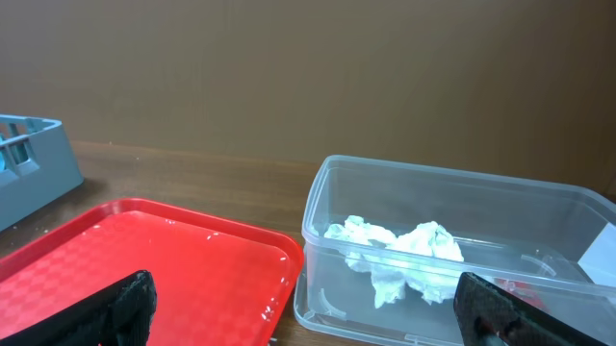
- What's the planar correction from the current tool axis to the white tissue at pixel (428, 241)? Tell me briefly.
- Move the gripper 5.5 inches right and 5.8 inches down.
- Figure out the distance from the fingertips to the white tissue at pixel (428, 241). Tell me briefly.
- About 11.8 inches straight-line.
